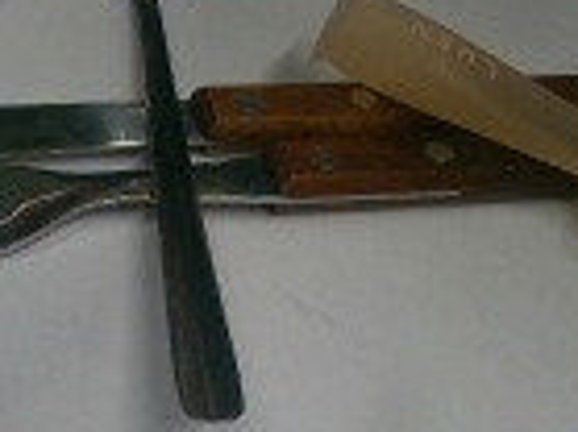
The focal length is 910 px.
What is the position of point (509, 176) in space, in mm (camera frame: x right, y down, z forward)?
(45, -8, 204)

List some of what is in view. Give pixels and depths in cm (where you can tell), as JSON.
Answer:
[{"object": "clear plastic spoon", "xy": [521, 105]}, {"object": "wood-handled knife", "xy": [397, 126], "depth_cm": 20.1}, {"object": "steel spoon", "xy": [164, 168], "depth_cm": 17.7}]

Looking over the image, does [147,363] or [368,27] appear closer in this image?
[147,363]

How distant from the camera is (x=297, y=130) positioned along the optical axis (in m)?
0.195

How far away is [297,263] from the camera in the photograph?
181mm

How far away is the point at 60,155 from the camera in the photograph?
0.178 metres

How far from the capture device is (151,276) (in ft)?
0.553

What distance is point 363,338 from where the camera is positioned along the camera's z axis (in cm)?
17.2

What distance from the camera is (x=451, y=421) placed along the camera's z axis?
6.45 inches

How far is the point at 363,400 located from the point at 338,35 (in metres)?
0.079

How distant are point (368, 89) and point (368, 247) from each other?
1.47 inches

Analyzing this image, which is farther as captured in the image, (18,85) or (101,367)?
(18,85)

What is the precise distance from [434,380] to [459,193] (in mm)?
48

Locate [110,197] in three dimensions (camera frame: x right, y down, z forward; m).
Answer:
(-0.035, -0.004, 0.175)

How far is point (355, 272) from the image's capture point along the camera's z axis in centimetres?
18.3

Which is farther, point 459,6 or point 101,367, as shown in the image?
point 459,6

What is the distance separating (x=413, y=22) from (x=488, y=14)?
0.244ft

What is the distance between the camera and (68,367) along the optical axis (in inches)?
5.87
